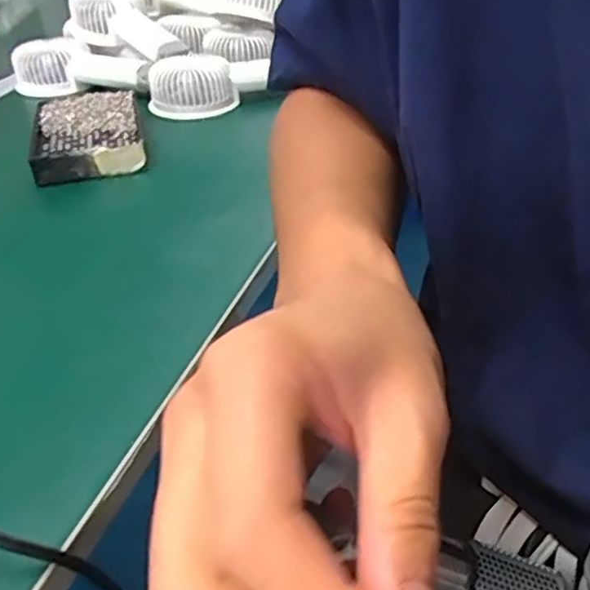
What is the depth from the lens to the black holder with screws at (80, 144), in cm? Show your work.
Edge pixels: (28, 158), (144, 141)
True size across the line of sight ≈ 10.4 cm
Size in pixels = √((144 − 28)² + (158 − 141)²) = 117 px
Focal length ≈ 640 px
Distance from the camera = focal length × true size / size in pixels = 640 × 10.4 / 117 = 56.9 cm
